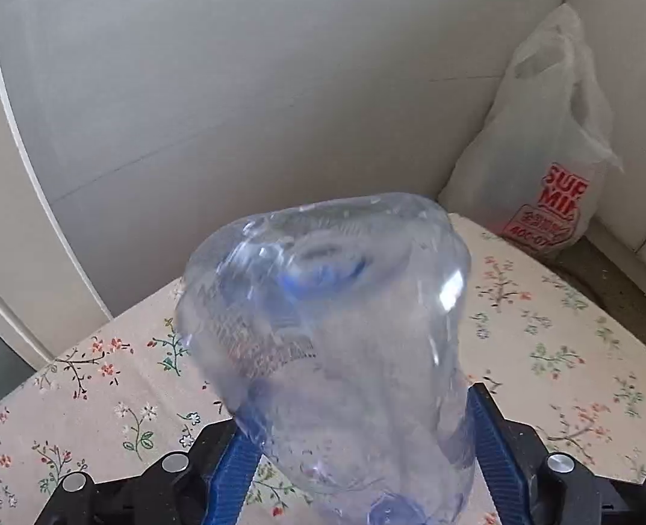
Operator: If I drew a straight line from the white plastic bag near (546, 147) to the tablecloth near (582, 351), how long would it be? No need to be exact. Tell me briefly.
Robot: Just about 415 millimeters.
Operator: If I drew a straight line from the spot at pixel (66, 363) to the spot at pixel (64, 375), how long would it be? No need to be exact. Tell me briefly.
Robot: Just about 10 millimeters.
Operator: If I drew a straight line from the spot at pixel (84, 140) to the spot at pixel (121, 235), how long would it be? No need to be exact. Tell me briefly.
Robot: Just about 118 millimeters.
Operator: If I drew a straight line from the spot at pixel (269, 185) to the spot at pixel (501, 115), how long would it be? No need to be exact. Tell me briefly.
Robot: Just about 435 millimeters.
